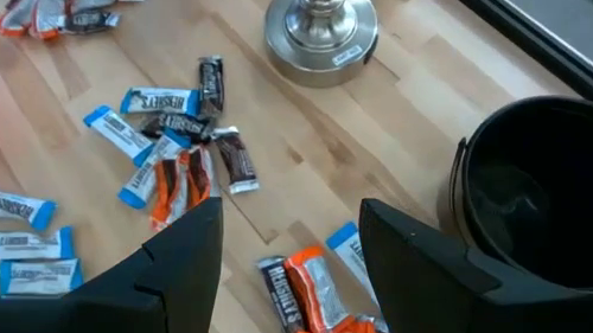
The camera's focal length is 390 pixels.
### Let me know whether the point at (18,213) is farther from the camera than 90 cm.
no

